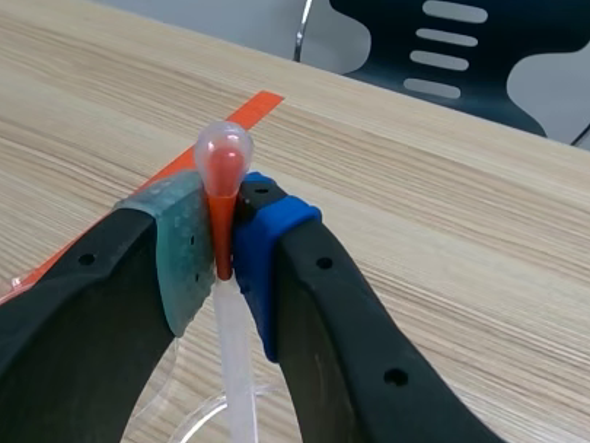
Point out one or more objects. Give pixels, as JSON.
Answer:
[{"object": "pipette", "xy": [235, 369]}]

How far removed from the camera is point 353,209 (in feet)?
1.08

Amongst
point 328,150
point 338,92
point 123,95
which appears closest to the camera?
point 328,150

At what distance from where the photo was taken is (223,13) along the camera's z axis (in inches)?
40.85

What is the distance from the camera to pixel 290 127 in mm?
391

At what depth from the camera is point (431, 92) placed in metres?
1.04

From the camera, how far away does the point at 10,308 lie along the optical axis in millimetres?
74

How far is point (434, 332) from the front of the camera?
0.877ft

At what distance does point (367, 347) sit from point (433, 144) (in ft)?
1.12

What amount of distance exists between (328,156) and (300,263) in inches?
11.23

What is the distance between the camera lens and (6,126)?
353 millimetres

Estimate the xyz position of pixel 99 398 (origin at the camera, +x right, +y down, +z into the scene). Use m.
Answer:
(-0.029, 0.026, 0.084)

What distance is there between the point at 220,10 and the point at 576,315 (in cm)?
90.8

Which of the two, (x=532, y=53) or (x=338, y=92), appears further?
(x=532, y=53)

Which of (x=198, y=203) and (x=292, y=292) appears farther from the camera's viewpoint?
(x=198, y=203)

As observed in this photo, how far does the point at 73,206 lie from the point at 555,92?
1047mm

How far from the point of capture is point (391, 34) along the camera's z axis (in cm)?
98.0

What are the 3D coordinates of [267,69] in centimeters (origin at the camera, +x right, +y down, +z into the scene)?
(-2.3, -12.4, 45.7)
